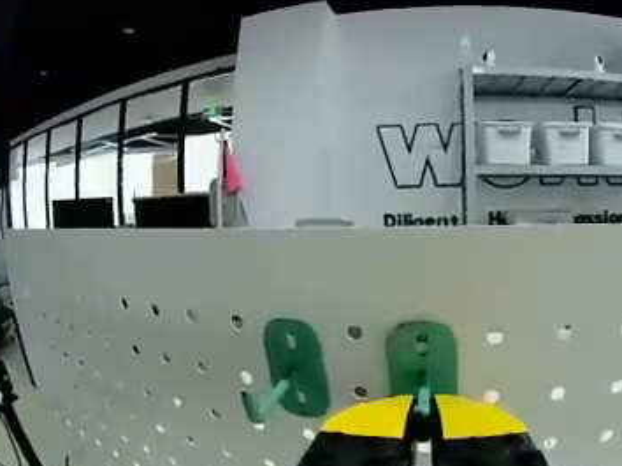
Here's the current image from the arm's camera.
What's the depth of the spot at (385, 276) in this frame?
About 0.12 m.
What's the depth of the spot at (150, 95) in this frame?
About 3.84 m.
What's the depth of the spot at (245, 445) in this frame?
About 0.16 m.
What's the depth of the spot at (394, 134) in this frame?
About 2.43 m.
What's the depth of the spot at (443, 71) in this frame?
About 2.28 m.
What's the depth of the spot at (150, 99) in this frame?
About 3.84 m.
Tell me how far into the scene the spot at (343, 385) sits, measured from the camera.
About 0.14 m.
